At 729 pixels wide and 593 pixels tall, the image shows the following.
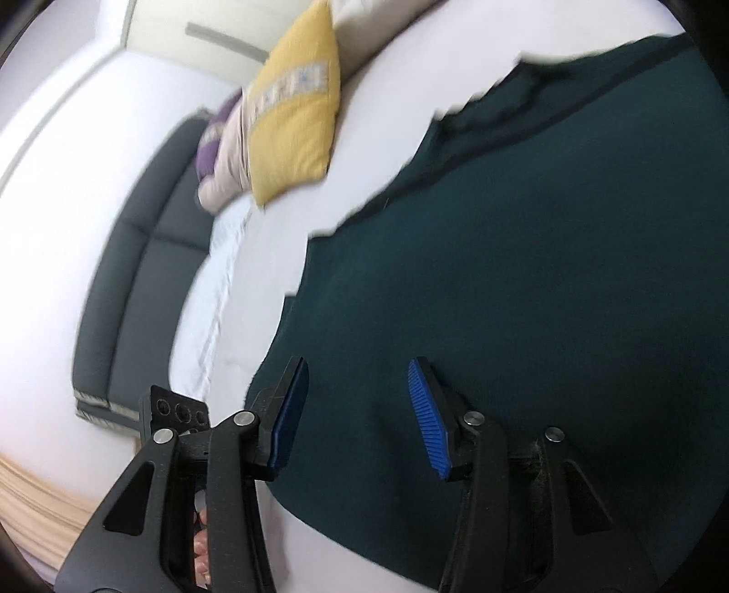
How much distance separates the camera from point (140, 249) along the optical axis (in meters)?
1.242

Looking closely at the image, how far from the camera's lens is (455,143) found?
157 mm

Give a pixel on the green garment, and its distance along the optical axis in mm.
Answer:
(523,297), 108 mm

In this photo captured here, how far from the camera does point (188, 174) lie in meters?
1.404

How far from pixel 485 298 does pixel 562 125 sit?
0.338ft

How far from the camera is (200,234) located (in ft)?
4.633

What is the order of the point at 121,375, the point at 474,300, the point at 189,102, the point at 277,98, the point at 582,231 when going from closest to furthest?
the point at 582,231, the point at 474,300, the point at 277,98, the point at 121,375, the point at 189,102

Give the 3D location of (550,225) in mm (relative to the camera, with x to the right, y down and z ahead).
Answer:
(83, -32, 97)

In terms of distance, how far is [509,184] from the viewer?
0.119m

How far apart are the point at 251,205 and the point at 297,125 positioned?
651 mm

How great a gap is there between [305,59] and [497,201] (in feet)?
1.480

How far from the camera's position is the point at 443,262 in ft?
0.483

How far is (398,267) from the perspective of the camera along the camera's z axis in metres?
0.171

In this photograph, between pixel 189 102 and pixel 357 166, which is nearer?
pixel 357 166

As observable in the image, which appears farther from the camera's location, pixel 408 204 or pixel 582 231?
pixel 408 204

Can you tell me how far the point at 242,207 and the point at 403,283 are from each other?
988mm

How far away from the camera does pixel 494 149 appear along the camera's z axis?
0.432ft

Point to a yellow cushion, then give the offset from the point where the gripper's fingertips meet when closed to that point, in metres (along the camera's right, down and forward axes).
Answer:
(296,122), offset (-0.093, -0.318, 0.249)

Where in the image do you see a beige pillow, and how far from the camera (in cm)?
(227, 159), 86.9 cm

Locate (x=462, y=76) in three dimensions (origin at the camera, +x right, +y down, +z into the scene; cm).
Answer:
(9.6, -20.0, 18.0)

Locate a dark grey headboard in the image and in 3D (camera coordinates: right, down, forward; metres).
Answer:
(132, 273), at (-1.219, -0.151, 1.198)
